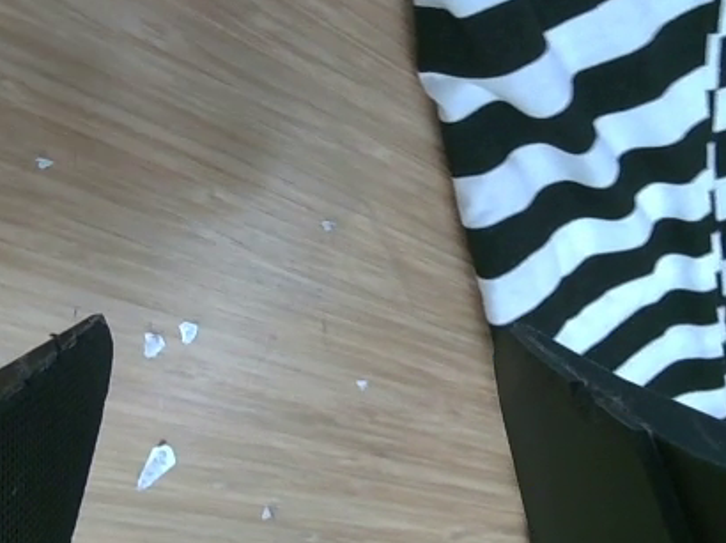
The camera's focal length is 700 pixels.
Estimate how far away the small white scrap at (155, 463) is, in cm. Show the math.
Real span: about 1.3 cm
Opposite edges: (139, 477), (171, 450)
Span in pixels = sqrt((171 - 139)^2 + (477 - 450)^2) = 42 px
Depth = focal length * real span / span in pixels = 700 * 1.3 / 42 = 21.7 cm
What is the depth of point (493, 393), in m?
0.264
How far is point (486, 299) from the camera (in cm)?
23.7
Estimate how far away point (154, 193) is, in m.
0.184
